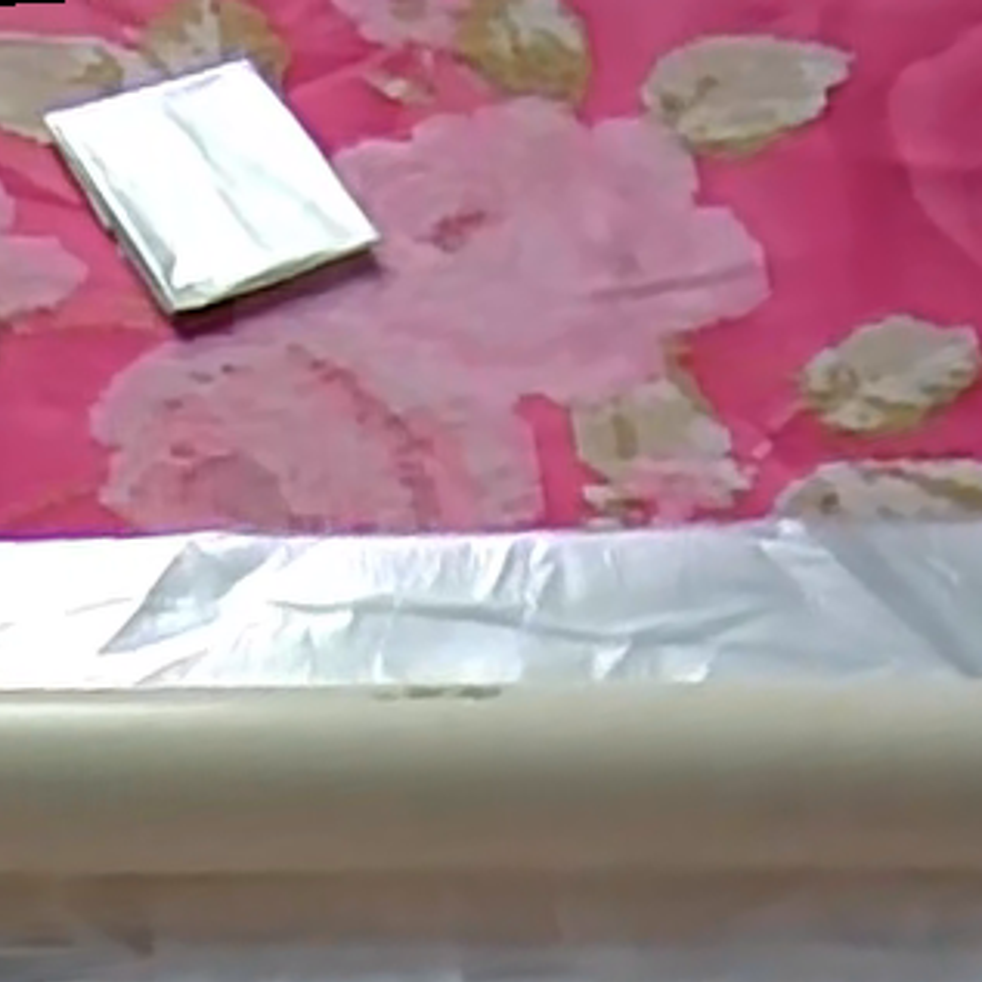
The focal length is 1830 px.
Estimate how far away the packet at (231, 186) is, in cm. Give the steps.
Opposite edges: (44, 118), (378, 240)
True size ~ 9.9 cm
Size in the image = sqrt((378 - 44)**2 + (240 - 118)**2) = 356 px
Distance from the camera = focal length * true size / size in the image = 1830 * 9.9 / 356 = 50.9 cm
